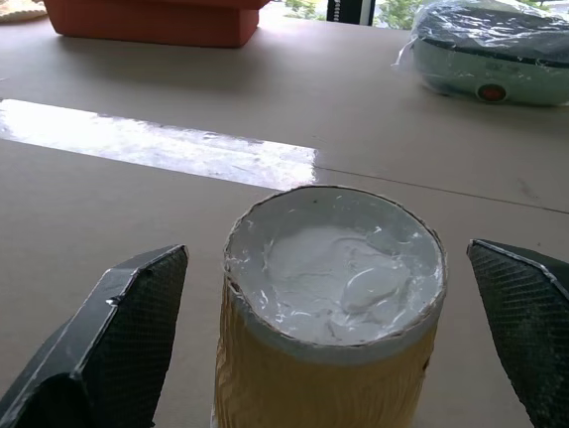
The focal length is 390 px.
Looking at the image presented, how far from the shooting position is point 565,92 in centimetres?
34.1

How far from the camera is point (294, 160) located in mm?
256

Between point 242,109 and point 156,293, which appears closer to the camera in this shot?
point 156,293

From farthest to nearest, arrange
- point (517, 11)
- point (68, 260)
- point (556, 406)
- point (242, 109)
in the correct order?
point (517, 11) > point (242, 109) > point (68, 260) > point (556, 406)

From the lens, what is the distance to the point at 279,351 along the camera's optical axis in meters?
0.069

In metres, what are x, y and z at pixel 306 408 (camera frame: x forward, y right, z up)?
(0.077, 0.004, -0.039)

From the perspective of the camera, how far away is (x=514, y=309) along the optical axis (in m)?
0.079

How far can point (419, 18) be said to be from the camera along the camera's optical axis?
389mm

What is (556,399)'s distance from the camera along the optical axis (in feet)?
0.216

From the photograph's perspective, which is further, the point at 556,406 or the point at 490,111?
the point at 490,111

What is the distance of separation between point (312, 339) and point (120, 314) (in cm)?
3.3

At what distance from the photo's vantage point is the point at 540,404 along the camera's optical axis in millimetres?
69

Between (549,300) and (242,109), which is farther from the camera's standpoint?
(242,109)

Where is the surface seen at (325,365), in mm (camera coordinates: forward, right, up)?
(68, 7, -27)

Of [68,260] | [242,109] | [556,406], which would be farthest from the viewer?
[242,109]

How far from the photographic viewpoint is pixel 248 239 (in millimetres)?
83

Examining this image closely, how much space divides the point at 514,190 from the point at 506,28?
20.6cm

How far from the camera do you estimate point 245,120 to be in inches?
11.78

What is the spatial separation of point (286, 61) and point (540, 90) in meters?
0.244

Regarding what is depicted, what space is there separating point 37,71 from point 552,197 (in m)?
0.447

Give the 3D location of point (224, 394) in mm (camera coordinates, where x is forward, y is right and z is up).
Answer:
(88, -13, -41)

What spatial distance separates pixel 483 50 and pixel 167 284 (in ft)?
1.157

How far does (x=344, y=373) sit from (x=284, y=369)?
1.1 centimetres
